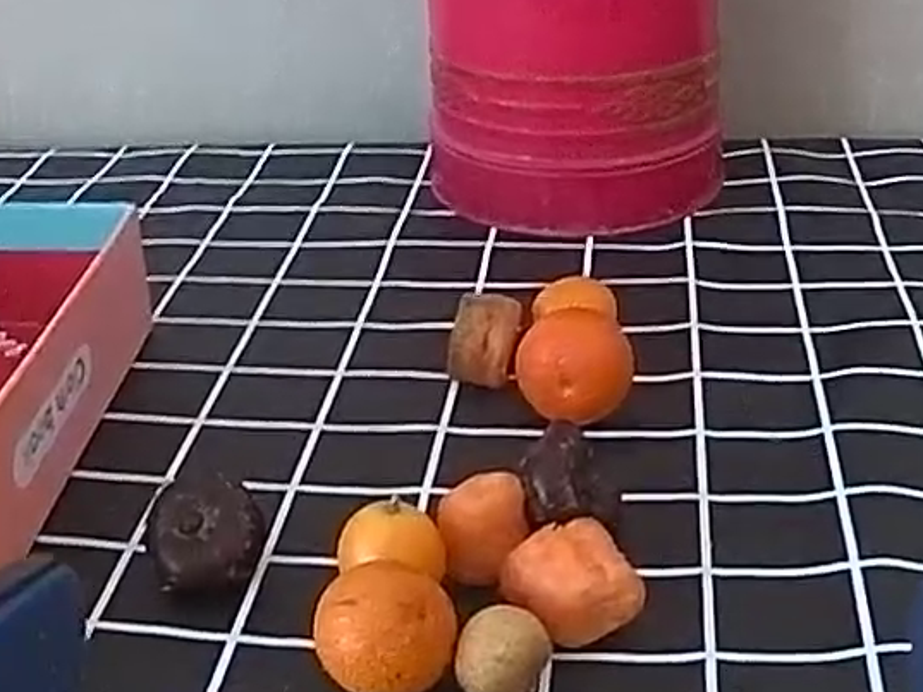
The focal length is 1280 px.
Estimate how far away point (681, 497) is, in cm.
41.8
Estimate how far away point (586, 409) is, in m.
0.449
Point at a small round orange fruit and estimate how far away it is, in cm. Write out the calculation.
Position in the image: (385, 625)
Opposite edges: (315, 609), (453, 655)
Apparent span = sqrt((453 - 315)**2 + (655 - 609)**2) = 145 px
Real span ~ 3.9 cm
Depth = focal length * real span / apparent span = 1280 * 3.9 / 145 = 34.4 cm
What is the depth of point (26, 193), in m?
0.687
